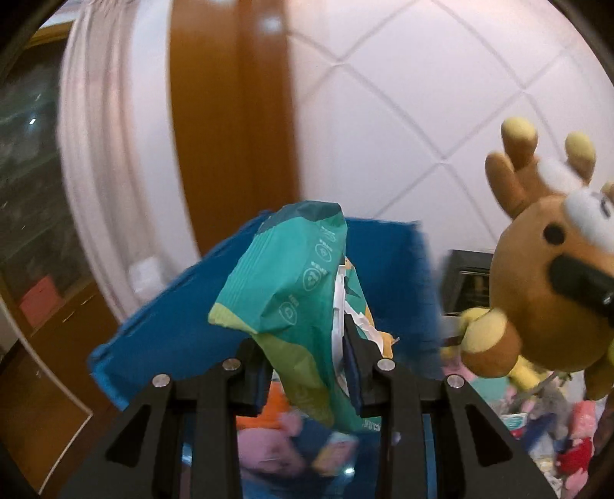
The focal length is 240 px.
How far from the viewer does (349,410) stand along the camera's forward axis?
0.102m

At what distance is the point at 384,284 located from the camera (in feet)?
2.017

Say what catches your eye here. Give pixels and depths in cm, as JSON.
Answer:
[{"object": "blue fabric storage bin", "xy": [172, 318], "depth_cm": 33.3}, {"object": "crinkly teal-and-green plastic wipes pack", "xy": [296, 303], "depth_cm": 9.9}]

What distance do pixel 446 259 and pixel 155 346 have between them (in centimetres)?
81.8

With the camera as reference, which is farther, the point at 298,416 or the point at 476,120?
the point at 476,120

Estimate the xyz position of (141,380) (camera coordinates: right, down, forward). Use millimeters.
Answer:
(-250, 182, 256)

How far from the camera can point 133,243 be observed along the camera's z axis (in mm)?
1076

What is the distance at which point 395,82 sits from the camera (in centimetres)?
49.1

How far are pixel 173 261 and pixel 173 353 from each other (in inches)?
40.82

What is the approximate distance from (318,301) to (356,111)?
660mm

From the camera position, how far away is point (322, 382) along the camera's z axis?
0.101 m

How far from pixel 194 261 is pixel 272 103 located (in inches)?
34.93

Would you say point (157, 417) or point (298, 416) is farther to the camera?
point (298, 416)

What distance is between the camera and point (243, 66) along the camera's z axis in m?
0.467

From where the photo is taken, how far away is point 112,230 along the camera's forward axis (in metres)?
0.884

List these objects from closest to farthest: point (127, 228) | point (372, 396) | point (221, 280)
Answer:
point (372, 396) < point (221, 280) < point (127, 228)

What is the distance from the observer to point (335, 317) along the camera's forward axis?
104 mm

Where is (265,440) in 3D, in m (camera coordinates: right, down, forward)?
(-0.060, 0.261, 0.266)
